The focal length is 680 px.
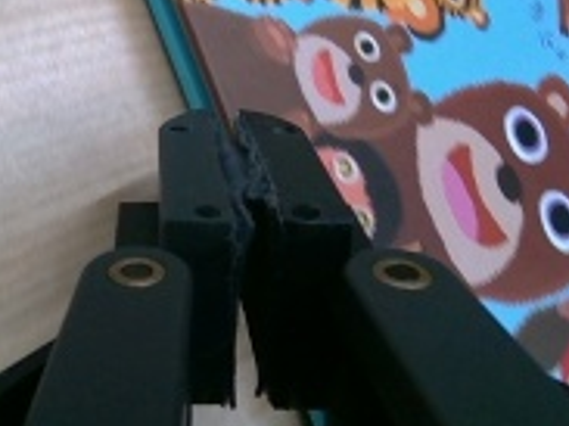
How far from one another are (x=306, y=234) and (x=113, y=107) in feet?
0.166

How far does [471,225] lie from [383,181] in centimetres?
2.1

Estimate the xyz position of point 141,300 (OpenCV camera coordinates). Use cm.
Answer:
(-1.4, 0.9, 6.7)

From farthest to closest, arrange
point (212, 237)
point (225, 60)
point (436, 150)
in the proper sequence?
point (436, 150)
point (225, 60)
point (212, 237)

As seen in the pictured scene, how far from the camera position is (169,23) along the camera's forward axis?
0.114 meters

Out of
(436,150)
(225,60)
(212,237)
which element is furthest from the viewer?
(436,150)

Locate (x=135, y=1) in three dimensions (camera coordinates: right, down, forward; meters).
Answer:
(-0.027, -0.039, 0.119)

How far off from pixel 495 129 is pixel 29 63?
9.5 cm

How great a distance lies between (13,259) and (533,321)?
9.2 centimetres

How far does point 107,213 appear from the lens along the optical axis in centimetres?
10.8

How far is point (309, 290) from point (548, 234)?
0.082m

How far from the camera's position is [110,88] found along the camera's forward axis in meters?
0.112

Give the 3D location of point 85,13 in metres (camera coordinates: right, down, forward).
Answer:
(-0.035, -0.035, 0.112)

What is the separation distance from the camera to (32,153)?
0.102 meters

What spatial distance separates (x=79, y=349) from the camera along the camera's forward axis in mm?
60

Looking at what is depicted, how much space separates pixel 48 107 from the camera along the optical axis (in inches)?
4.14

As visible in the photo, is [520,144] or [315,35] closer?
[315,35]

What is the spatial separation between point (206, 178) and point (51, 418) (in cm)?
3.9

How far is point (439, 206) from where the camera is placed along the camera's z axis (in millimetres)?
128

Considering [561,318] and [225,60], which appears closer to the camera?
[225,60]

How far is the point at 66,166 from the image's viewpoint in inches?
4.14

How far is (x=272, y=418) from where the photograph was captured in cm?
11.9

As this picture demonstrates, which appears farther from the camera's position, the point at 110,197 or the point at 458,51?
the point at 458,51
